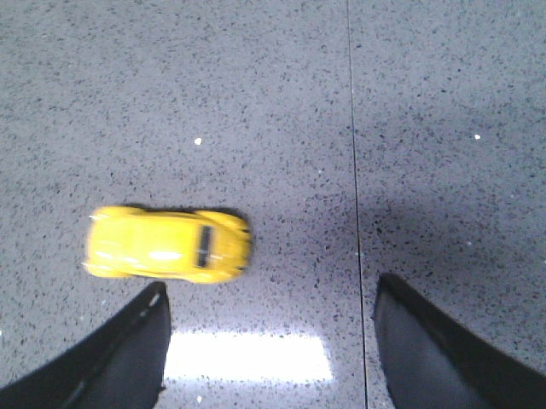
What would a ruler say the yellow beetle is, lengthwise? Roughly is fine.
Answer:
10 centimeters
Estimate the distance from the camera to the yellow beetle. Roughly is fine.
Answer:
26 centimeters
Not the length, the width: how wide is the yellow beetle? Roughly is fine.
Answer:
4 centimeters
